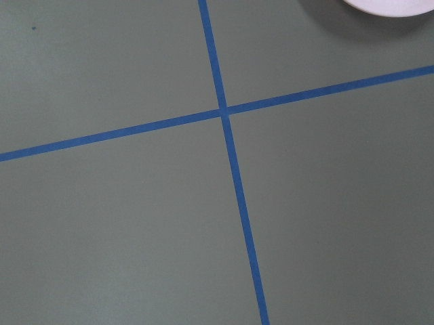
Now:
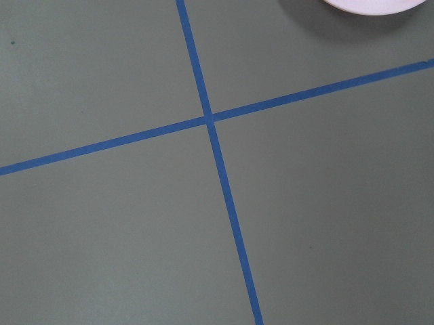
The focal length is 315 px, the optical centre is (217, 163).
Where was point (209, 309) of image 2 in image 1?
[215, 301]
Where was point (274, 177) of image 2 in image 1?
[285, 172]
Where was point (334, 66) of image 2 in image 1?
[350, 66]
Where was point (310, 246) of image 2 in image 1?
[318, 243]
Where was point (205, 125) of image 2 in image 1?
[219, 118]
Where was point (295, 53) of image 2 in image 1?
[312, 51]
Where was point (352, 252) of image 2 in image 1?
[360, 250]
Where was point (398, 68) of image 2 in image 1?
[412, 71]
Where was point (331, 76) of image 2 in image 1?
[346, 75]
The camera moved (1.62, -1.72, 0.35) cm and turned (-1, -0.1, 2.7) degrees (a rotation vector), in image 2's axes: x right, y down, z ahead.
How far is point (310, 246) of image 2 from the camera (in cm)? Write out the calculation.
Same point in image 1: (318, 243)
Lens distortion: small
Corrected for the turn = (318, 243) rotated by (1, 0.1, -2.7) degrees = (322, 232)
Disparity in y = 232 − 246 = -14 px
Pixels from centre = 232 − 163 = 69 px
Depth = (focal length × move down − pixels from centre × move ahead) / disparity = (315 × (-1.72) − 69 × 0.35) / (-14) = (-541.8 − 24.15) / (-14) = -565.95 / (-14) = 40.4 cm
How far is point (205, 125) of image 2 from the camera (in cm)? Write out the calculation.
Same point in image 1: (219, 118)
Lens distortion: small
Corrected for the turn = (219, 118) rotated by (1, 0.1, -2.7) degrees = (217, 112)
Disparity in y = 112 − 125 = -13 px
Pixels from centre = 112 − 163 = -51 px
Depth = (focal length × move down − pixels from centre × move ahead) / disparity = (315 × (-1.72) − (-51) × 0.35) / (-13) = (-541.8 − (-17.85)) / (-13) = -523.95 / (-13) = 40.3 cm
